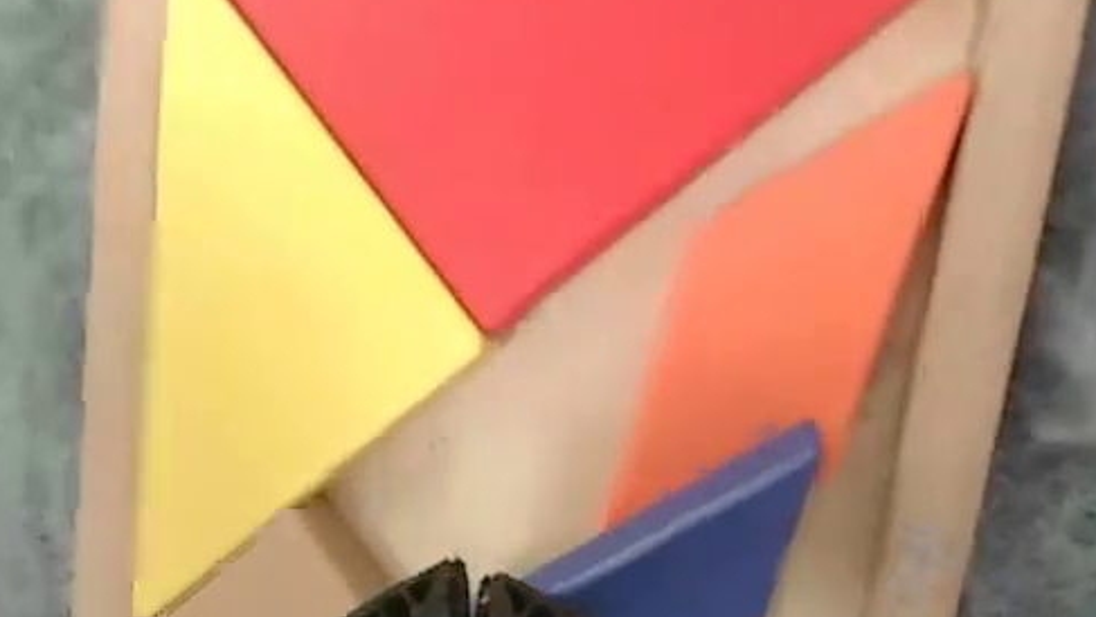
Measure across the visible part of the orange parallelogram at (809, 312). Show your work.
Actual span ≈ 2.6 cm
Opposite edges: (681, 263), (881, 341)
Apparent span = √((881 − 681)² + (341 − 263)²) = 215 px
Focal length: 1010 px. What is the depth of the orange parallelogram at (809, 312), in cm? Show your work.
Distance from the camera = focal length × actual span ÷ apparent span = 1010 × 2.6 ÷ 215 = 12.2 cm
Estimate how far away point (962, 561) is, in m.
0.122
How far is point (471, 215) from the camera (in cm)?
12.9
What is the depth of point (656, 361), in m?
0.130
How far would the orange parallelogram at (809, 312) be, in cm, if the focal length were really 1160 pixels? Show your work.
Distance from the camera = focal length × actual span ÷ apparent span = 1160 × 2.6 ÷ 215 = 14.0 cm
